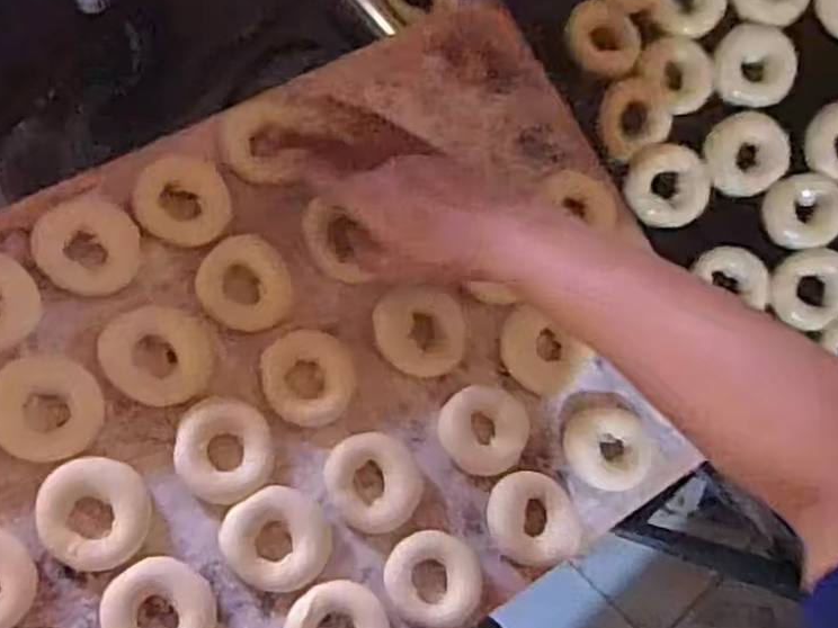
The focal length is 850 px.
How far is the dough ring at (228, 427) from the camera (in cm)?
59.4
